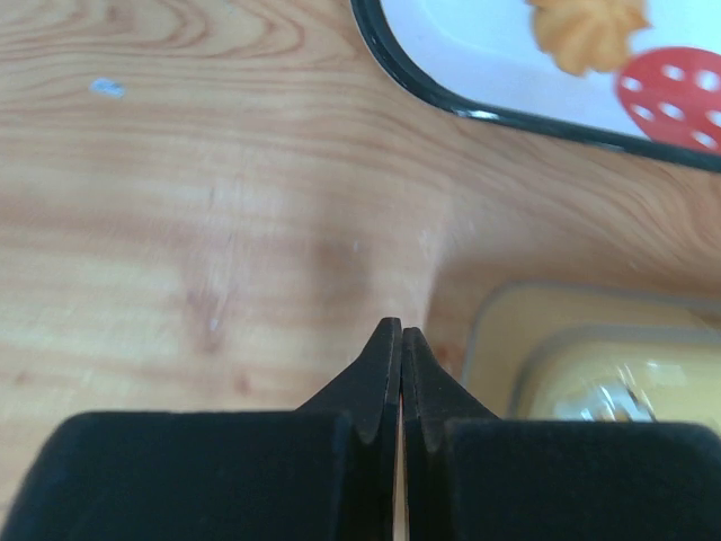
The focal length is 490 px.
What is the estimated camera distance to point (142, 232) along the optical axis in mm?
172

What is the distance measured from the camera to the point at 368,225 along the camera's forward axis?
0.177 meters

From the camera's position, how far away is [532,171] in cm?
17.5

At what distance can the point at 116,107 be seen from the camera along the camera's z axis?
0.161m

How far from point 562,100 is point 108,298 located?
17.4 centimetres

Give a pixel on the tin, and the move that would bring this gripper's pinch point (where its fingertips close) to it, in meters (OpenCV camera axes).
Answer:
[650, 373], offset (0.070, 0.009, -0.017)

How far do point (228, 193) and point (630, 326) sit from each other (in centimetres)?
13.7

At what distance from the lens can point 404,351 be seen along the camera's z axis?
118mm

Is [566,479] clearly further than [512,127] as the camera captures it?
No

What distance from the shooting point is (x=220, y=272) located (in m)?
0.178

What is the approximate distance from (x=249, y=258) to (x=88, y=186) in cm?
5.6

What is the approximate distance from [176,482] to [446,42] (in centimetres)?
15.9

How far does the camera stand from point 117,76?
0.521ft

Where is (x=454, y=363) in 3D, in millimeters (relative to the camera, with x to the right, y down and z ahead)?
(38, 38, 194)

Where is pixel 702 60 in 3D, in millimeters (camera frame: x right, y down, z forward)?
(123, -76, 164)

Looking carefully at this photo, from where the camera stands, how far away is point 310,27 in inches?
6.22

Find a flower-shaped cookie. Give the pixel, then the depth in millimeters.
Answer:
(588, 27), 158 millimeters

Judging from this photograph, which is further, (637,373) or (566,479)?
(637,373)
